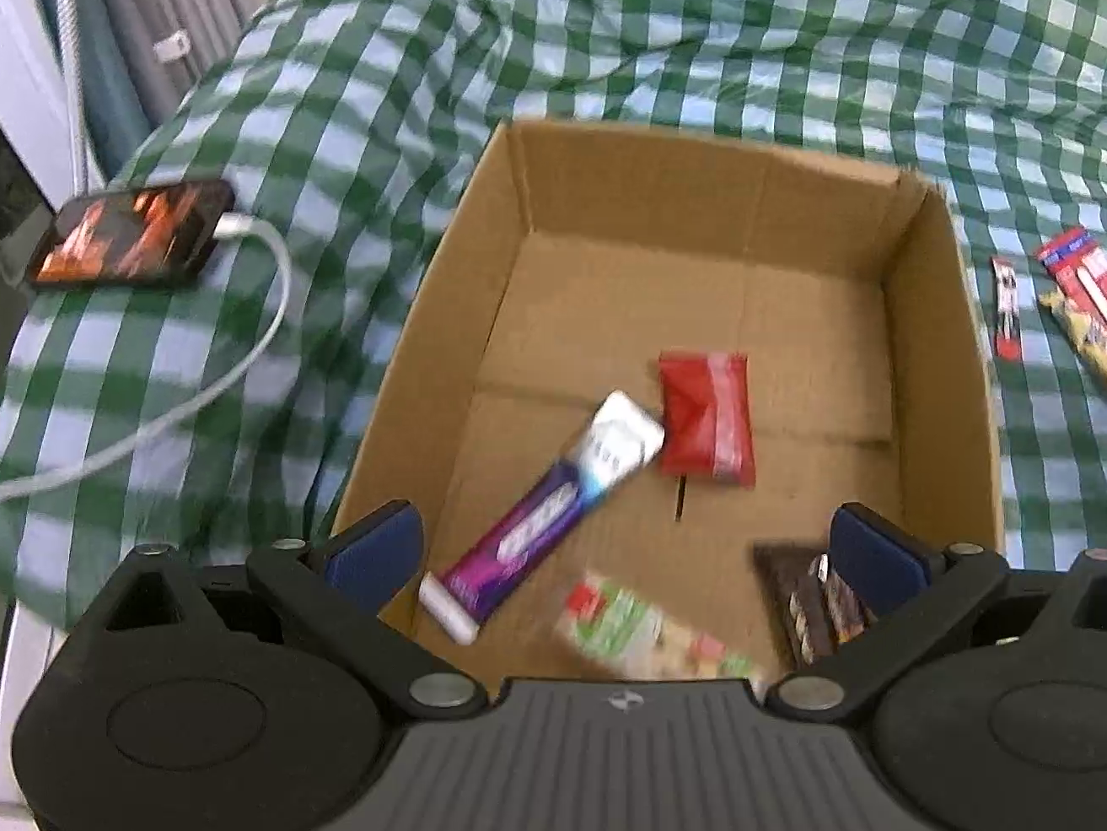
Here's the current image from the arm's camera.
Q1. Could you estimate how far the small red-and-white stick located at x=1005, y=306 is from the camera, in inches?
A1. 17.4 in

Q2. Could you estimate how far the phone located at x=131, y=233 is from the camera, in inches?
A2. 10.6 in

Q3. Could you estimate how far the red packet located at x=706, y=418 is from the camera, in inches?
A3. 13.9 in

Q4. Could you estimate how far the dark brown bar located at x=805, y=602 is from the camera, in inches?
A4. 11.5 in

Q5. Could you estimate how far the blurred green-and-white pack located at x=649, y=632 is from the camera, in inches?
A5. 10.8 in

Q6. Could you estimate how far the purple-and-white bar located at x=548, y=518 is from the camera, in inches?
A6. 12.7 in

